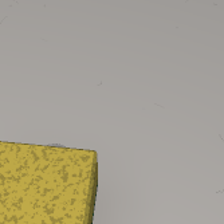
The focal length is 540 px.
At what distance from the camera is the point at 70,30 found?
1.298 feet

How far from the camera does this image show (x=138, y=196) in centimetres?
31.4

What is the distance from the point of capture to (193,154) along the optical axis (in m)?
0.33

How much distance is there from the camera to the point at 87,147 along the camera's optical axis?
33.5cm

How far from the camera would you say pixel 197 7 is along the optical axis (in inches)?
16.20

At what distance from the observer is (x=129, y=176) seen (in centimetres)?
32.2

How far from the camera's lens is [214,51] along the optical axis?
0.39 m

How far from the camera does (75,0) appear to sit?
1.360 ft

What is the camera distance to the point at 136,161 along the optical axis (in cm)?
32.9

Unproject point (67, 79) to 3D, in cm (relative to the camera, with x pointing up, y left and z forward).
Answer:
(2.2, 3.0, 36.7)

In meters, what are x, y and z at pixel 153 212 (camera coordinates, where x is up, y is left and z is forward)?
(-0.058, -0.024, 0.308)
